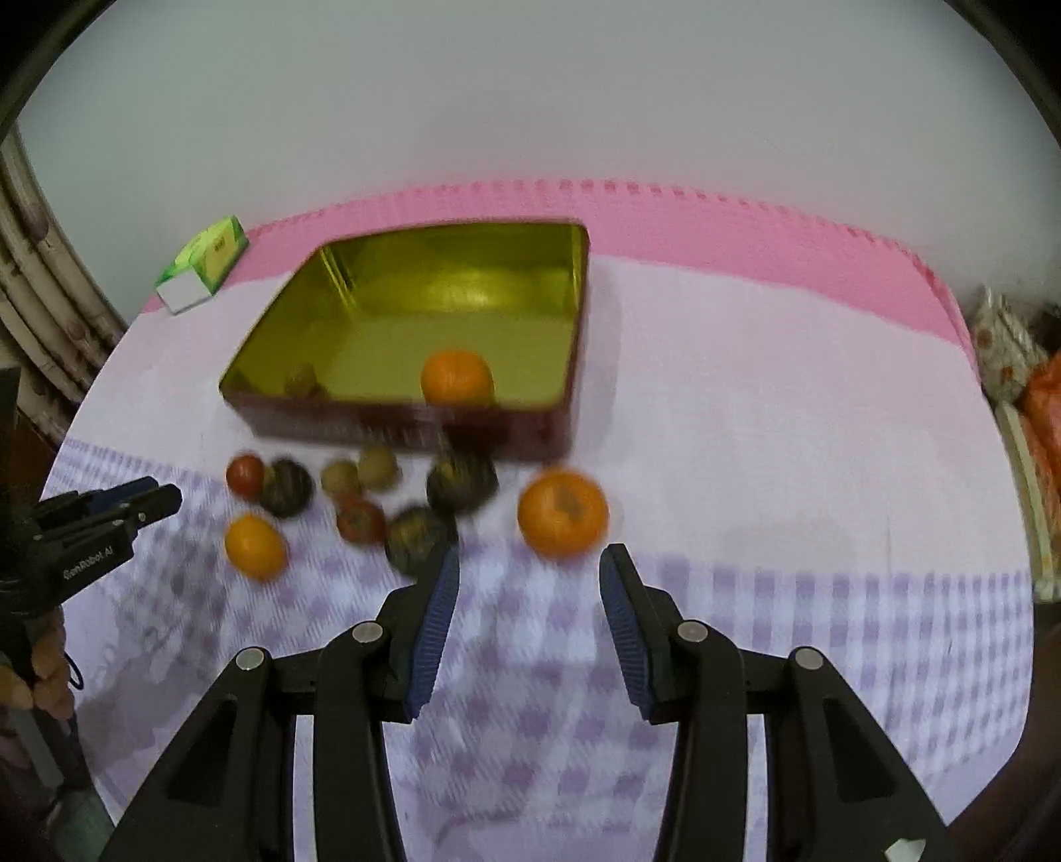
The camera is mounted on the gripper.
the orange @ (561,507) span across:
4.1 cm
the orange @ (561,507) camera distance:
17.8 cm
